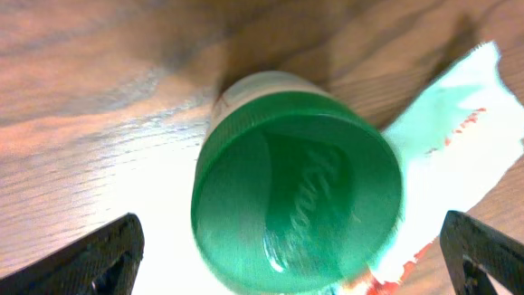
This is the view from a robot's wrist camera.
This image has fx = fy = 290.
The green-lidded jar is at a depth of 86 mm.
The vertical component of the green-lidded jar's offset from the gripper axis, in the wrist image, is 16 mm up.
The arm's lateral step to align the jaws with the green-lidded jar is 3 mm right.
